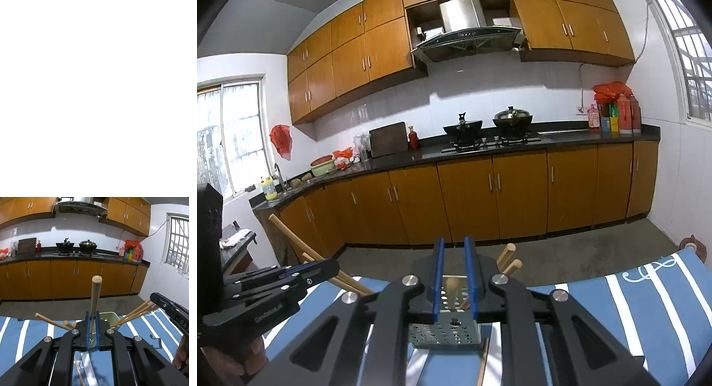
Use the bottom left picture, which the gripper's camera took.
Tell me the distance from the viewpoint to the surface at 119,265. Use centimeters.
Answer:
The depth is 146.5 cm.
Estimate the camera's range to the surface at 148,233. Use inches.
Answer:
57.5 in or so.
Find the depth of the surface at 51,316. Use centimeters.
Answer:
Its depth is about 114.3 cm.
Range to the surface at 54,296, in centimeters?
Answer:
The depth is 137.8 cm.
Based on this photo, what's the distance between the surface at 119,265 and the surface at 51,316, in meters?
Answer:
They're about 1.359 m apart.
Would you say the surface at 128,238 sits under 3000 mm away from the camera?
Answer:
Yes.
